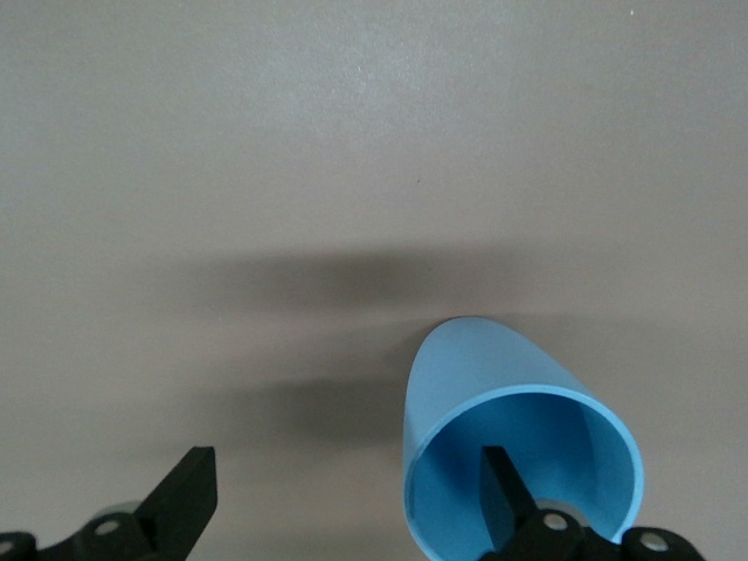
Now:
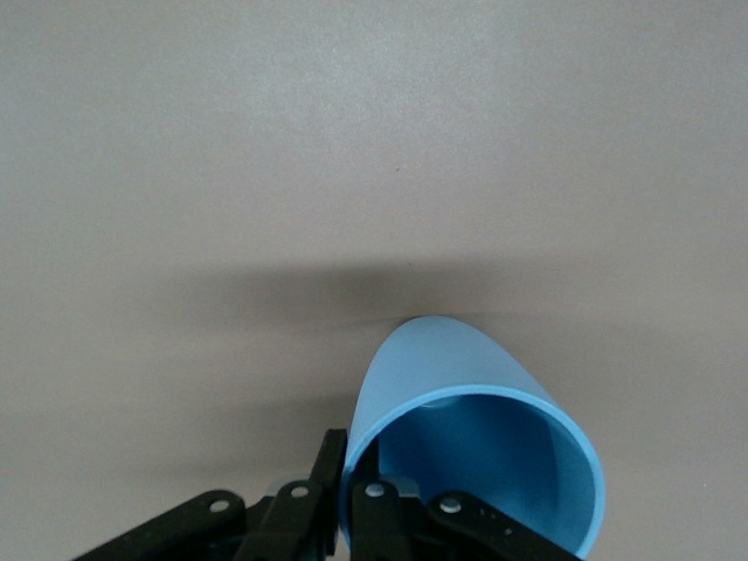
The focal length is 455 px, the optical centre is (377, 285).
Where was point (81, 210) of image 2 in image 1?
[121, 220]
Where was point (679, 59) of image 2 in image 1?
[685, 75]
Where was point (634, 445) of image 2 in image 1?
[637, 435]
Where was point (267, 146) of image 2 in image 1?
[295, 159]
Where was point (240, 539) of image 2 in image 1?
on the gripper
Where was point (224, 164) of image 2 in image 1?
[256, 175]
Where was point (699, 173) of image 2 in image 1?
[702, 182]
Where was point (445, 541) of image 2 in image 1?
on the gripper
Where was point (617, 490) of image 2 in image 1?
hidden
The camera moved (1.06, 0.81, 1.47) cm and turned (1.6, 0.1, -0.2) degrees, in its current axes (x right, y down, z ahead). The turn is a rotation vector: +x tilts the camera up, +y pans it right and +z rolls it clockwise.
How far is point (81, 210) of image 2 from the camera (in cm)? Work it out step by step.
Match in image 1: (121, 220)
Lens distortion: small
Corrected for the turn = (121, 220) rotated by (-1.6, -0.1, 0.2) degrees = (121, 232)
Disparity in x = 121 - 81 = 40 px
Pixels from centre = 121 - 377 = -256 px
Depth = (focal length * move right - pixels from centre * move ahead) / disparity = (455 * 1.06 - (-256) * 1.47) / 40 = (482.3 - (-376.32)) / 40 = 858.62 / 40 = 21.5 cm
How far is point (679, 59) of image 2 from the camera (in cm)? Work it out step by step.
Match in image 1: (685, 75)
Lens distortion: small
Corrected for the turn = (685, 75) rotated by (-1.6, -0.1, 0.2) degrees = (681, 92)
Disparity in y = 92 - 59 = 33 px
Pixels from centre = 92 - 285 = -193 px
Depth = (focal length * move down - pixels from centre * move ahead) / disparity = (455 * 0.81 - (-193) * 1.47) / 33 = (368.55 - (-283.71)) / 33 = 652.26 / 33 = 19.8 cm
